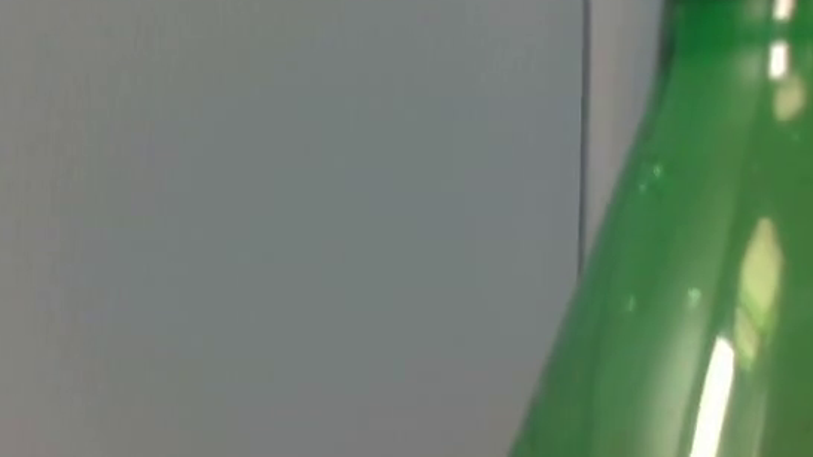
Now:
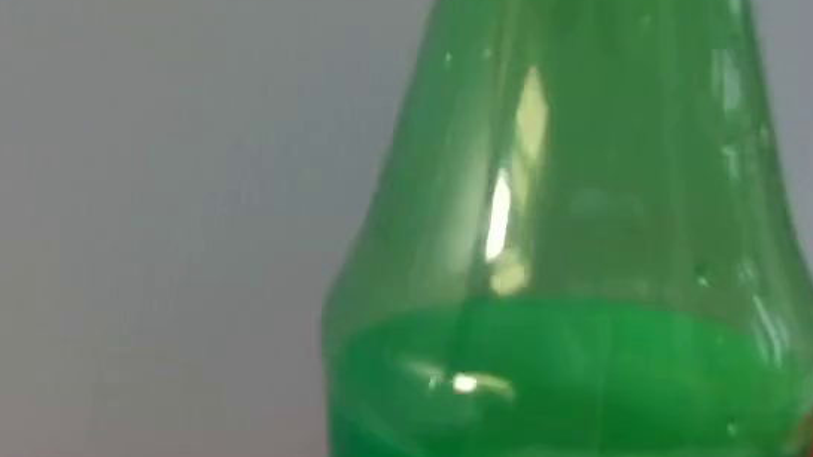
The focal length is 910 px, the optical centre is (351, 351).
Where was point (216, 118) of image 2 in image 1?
[278, 285]
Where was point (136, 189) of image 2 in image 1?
[190, 365]
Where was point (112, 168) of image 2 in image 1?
[164, 345]
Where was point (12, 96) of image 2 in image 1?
[56, 276]
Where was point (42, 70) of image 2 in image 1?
[89, 248]
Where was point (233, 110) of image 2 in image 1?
[295, 276]
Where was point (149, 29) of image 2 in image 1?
[205, 198]
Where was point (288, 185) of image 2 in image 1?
[356, 350]
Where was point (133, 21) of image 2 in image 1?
[188, 191]
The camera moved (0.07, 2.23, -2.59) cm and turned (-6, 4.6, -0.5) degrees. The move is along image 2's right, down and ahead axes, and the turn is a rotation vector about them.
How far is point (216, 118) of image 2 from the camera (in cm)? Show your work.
Same point in image 1: (278, 285)
Lens distortion: small
Without the rotation = (278, 285) rotated by (6, -4.6, 0.5) degrees = (203, 186)
Parallax in y = 186 - 118 = 68 px
Pixels from centre = 186 - 351 = -165 px
Depth = (focal length · move down - pixels from centre · move ahead) / parallax = (910 · 2.23 - (-165) · (-2.59)) / 68 = (2029.3 - 427.35) / 68 = 1601.95 / 68 = 23.6 cm
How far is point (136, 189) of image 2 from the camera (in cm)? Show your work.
Same point in image 1: (190, 365)
Lens distortion: small
Without the rotation = (190, 365) rotated by (6, -4.6, 0.5) degrees = (113, 267)
Parallax in y = 267 - 189 = 78 px
Pixels from centre = 267 - 351 = -84 px
Depth = (focal length · move down - pixels from centre · move ahead) / parallax = (910 · 2.23 - (-84) · (-2.59)) / 78 = (2029.3 - 217.56) / 78 = 1811.74 / 78 = 23.2 cm
